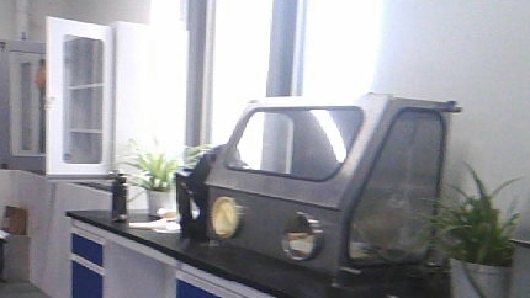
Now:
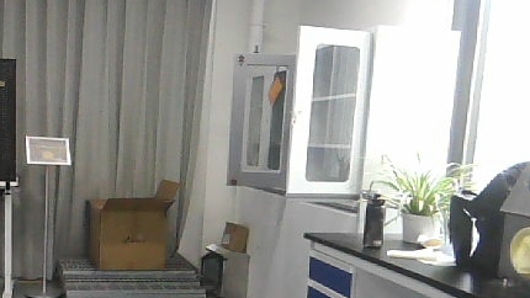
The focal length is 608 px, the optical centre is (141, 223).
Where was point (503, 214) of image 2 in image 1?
[208, 187]
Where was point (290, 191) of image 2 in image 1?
[50, 172]
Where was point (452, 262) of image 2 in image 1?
[179, 230]
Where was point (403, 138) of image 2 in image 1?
[147, 123]
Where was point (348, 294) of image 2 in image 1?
[101, 264]
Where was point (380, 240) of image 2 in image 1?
[125, 214]
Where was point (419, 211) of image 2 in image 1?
[157, 187]
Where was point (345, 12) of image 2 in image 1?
[102, 5]
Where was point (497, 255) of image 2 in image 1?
[205, 221]
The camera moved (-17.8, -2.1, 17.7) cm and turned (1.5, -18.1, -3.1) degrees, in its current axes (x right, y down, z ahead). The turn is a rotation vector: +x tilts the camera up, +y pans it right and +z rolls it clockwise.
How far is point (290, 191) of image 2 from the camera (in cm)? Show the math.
Same point in image 1: (50, 172)
Lens distortion: small
With the camera's turn undone = (50, 172) rotated by (-1.5, 18.1, 3.1) degrees = (246, 188)
Parallax in x = 246 - 290 = -44 px
Pixels from centre = 246 - 141 = 105 px
Depth = (focal length × move right - pixels from centre × move ahead) / parallax = (608 × (-17.8) - 105 × 17.7) / (-44) = (-10822.4 - 1858.5) / (-44) = -12680.9 / (-44) = 288.2 cm
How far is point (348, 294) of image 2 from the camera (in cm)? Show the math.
Same point in image 1: (101, 264)
Lens distortion: small
With the camera's turn undone = (101, 264) rotated by (-1.5, 18.1, 3.1) degrees = (294, 285)
Parallax in x = 294 - 348 = -54 px
Pixels from centre = 294 - 141 = 153 px
Depth = (focal length × move right - pixels from centre × move ahead) / parallax = (608 × (-17.8) - 153 × 17.7) / (-54) = (-10822.4 - 2708.1) / (-54) = -13530.5 / (-54) = 250.6 cm
